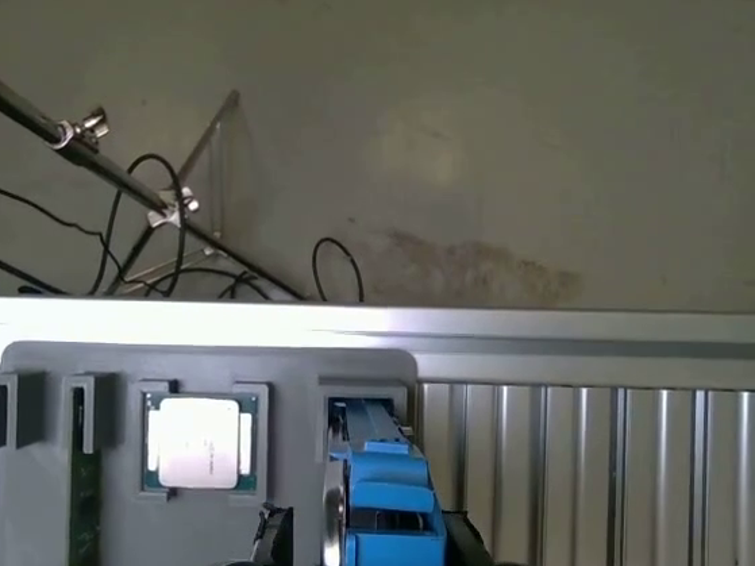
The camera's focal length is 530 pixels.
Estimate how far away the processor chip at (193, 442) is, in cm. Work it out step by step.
Actual span ~ 5.4 cm
Edge pixels: (143, 442), (255, 442)
Span in pixels = 255 - 143 = 112 px
Distance = focal length * actual span / span in pixels = 530 * 5.4 / 112 = 25.6 cm
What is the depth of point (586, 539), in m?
0.266
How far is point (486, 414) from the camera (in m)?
0.268
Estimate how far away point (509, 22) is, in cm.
112.0
